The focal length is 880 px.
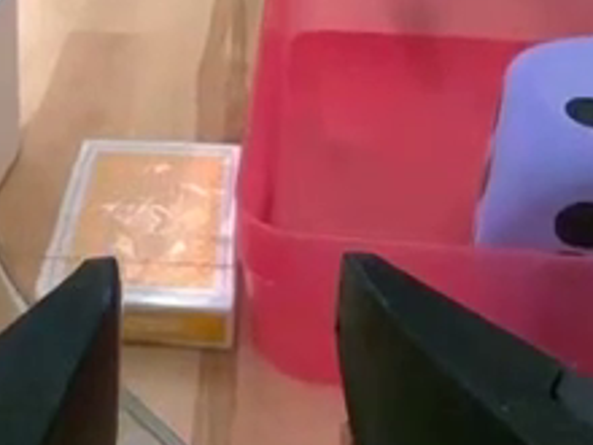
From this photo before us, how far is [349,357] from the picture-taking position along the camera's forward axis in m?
0.10

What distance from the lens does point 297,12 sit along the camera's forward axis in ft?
1.50

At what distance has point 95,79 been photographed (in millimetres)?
421

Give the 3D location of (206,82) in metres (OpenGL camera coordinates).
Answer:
(-0.045, 0.069, -0.424)

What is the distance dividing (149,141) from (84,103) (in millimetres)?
72

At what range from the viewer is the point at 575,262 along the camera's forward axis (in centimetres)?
23.7

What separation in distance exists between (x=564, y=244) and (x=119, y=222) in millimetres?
146

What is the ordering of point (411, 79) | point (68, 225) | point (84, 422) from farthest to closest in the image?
point (411, 79)
point (68, 225)
point (84, 422)

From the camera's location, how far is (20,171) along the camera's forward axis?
14.24 inches

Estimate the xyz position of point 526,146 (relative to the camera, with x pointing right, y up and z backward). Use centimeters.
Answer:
(6.6, 2.3, -27.1)

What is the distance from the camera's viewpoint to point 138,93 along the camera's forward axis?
0.41m

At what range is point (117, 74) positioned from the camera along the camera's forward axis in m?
0.43

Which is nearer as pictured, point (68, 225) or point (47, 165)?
point (68, 225)

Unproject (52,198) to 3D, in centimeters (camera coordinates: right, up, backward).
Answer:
(-10.1, 1.0, -35.0)

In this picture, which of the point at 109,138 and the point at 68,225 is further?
the point at 109,138

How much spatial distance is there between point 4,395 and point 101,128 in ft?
1.09

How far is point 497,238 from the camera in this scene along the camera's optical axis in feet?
0.93

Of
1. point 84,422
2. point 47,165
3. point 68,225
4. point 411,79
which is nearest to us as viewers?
point 84,422

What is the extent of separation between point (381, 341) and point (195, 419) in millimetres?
193

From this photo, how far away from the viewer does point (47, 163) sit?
367mm

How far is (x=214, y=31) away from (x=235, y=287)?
0.648 feet

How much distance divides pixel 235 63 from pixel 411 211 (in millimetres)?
133
